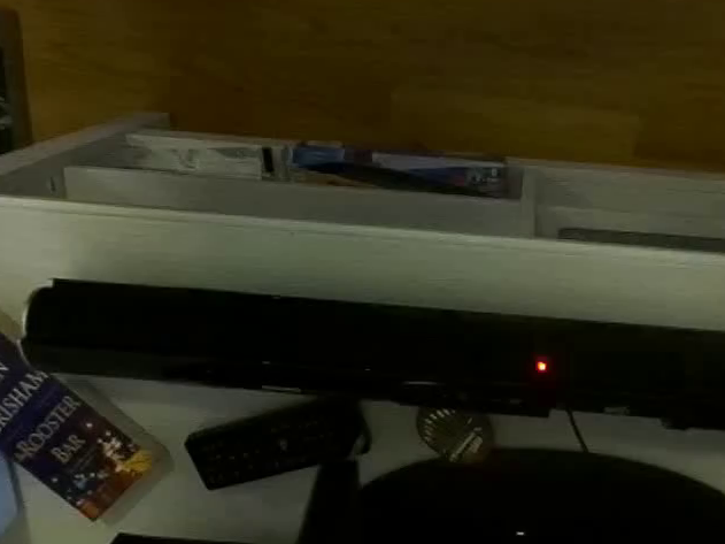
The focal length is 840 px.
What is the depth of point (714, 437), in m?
0.688
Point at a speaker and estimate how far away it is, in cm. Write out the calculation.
Pixel: (334, 339)
Edge pixels: (573, 409), (580, 320)
Size in the image = sqrt((580 - 573)^2 + (409 - 320)^2) = 89 px
Physical size ≈ 6.7 cm
Distance = focal length * physical size / size in the image = 840 * 6.7 / 89 = 63.2 cm
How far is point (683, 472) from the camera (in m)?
0.710
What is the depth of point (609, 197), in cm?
104.7
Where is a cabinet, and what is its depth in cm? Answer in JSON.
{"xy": [265, 260], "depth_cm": 67.6}
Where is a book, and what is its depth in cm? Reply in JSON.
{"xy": [43, 420], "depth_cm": 72.2}
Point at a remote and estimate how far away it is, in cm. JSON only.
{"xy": [271, 444], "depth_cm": 73.6}
